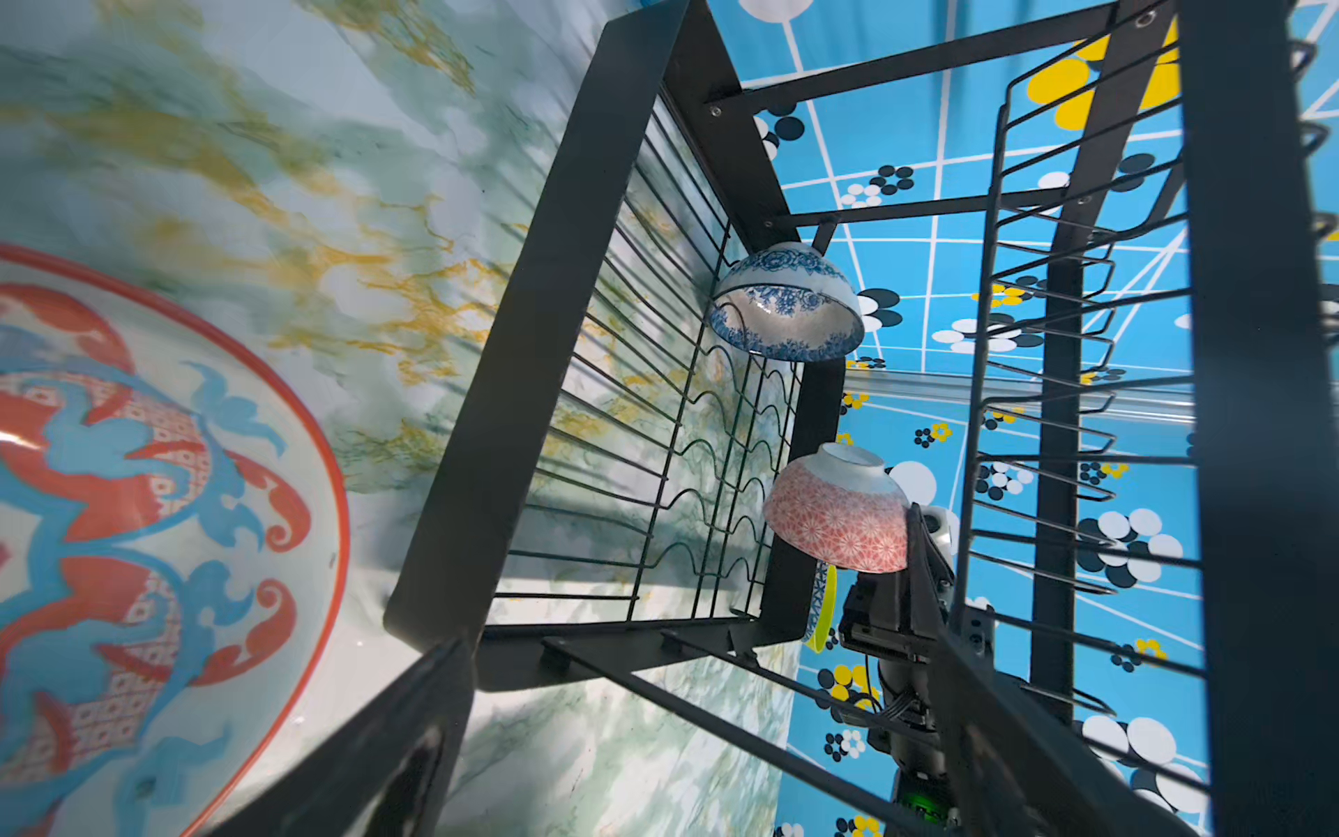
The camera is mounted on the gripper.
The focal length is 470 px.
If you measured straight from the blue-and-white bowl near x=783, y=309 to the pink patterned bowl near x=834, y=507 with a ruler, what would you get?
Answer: The vector from the blue-and-white bowl near x=783, y=309 to the pink patterned bowl near x=834, y=507 has a length of 150 mm.
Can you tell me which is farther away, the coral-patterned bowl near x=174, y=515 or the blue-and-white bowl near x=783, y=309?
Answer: Of the two, the coral-patterned bowl near x=174, y=515 and the blue-and-white bowl near x=783, y=309, the farther is the blue-and-white bowl.
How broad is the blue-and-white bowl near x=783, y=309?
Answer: The blue-and-white bowl near x=783, y=309 measures 105 mm across.
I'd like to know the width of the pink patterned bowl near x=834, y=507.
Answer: The physical width of the pink patterned bowl near x=834, y=507 comes out to 94 mm.
